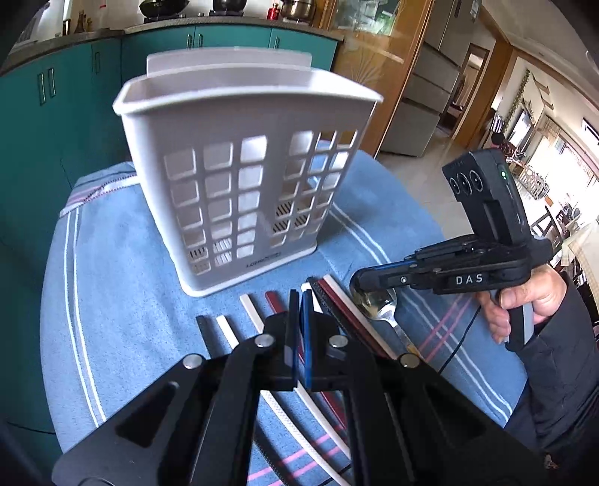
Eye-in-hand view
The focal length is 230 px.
Q1. camera to point column 431, row 104 distance pls
1) 6466 mm
2) 14116 mm
3) 1357 mm
4) 2962 mm
A1. 3) 1357 mm

Q2. Guess how far point column 316, row 376 is from the lens.
1) 646 mm
2) 301 mm
3) 66 mm
4) 141 mm
A2. 3) 66 mm

Q3. Point column 489, row 202 or point column 157, row 221, farther from camera?
1) point column 489, row 202
2) point column 157, row 221
A3. 1) point column 489, row 202

